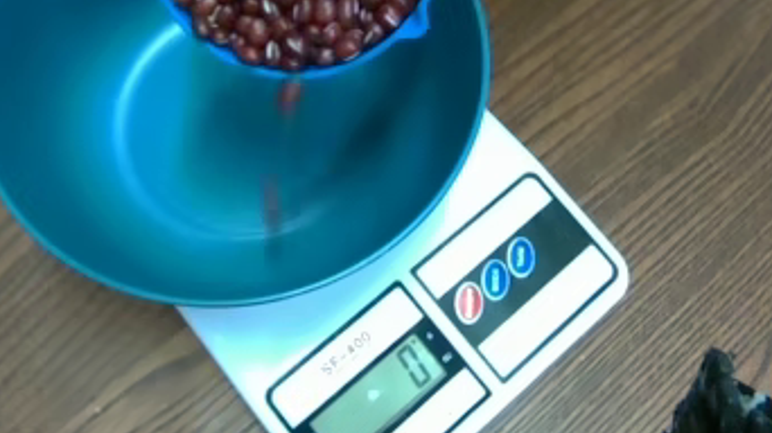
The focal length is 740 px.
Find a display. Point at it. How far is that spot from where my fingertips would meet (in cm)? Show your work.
Where the fingertips would meet: at (331, 407), depth ≈ 9.5 cm
Display: at (378, 398), depth ≈ 27.4 cm
Ahead = object depth - fingertip depth = 27.4 - 9.5 = 17.9 cm
Right of the fingertips ≈ 1.6 cm
Down from the fingertips ≈ 6.0 cm
Distance = sqrt(ahead^2 + right^2 + down^2) = sqrt(17.9^2 + 1.6^2 + 6.0^2) = 18.9 cm
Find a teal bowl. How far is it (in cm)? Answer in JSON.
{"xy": [138, 143], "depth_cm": 29.3}
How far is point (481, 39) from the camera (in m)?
0.237
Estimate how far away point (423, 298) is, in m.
0.287
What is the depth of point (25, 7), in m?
0.253
